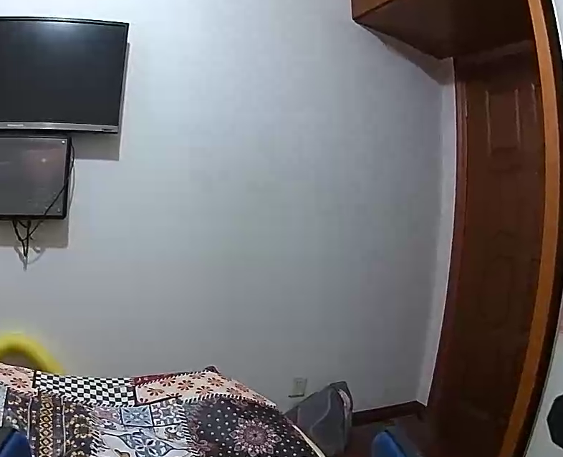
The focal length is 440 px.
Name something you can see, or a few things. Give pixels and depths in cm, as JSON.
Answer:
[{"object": "wall-mounted TV", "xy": [23, 75], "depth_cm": 127.7}]

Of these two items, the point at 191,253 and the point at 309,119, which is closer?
the point at 191,253

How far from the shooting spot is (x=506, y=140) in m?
1.978

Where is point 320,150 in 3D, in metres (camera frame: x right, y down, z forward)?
(0.178, -0.346, 1.936)

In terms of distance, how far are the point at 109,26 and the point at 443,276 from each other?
1.990 meters

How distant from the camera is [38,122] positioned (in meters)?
1.310

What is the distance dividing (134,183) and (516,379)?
6.042 ft

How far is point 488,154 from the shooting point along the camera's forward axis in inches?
81.57

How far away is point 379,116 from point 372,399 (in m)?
1.442

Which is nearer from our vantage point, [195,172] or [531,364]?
[531,364]

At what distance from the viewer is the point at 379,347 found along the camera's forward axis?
216.4cm

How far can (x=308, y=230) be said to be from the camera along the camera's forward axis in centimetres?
191.7

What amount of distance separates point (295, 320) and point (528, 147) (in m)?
1.399

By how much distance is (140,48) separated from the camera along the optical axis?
1.547 metres

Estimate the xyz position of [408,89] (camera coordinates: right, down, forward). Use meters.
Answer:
(0.690, -0.754, 2.210)

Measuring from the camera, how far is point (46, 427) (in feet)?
2.172

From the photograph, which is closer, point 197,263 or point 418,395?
point 197,263

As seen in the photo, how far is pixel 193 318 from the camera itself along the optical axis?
5.495ft
